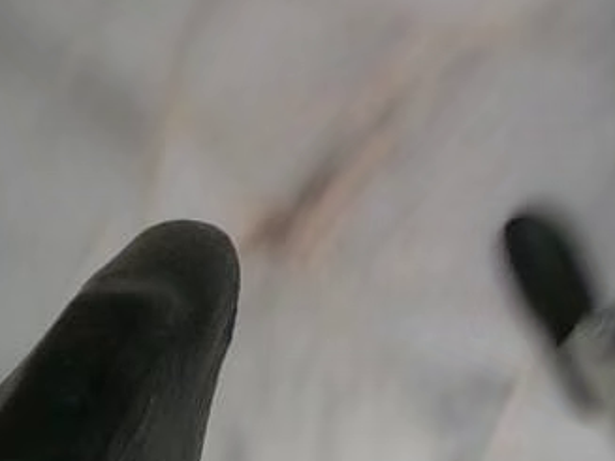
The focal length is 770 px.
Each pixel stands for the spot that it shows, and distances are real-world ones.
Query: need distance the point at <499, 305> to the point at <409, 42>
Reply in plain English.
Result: The distance of the point at <499, 305> from the point at <409, 42> is about 254 mm.
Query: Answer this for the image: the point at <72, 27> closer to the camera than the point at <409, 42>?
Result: No
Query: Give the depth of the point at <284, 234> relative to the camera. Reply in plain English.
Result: From the lens, the point at <284, 234> is about 720 mm away.
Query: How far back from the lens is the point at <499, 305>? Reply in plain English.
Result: The distance between the lens and the point at <499, 305> is 692 mm.
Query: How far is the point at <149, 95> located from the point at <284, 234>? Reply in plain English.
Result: The distance of the point at <149, 95> from the point at <284, 234> is about 207 mm.
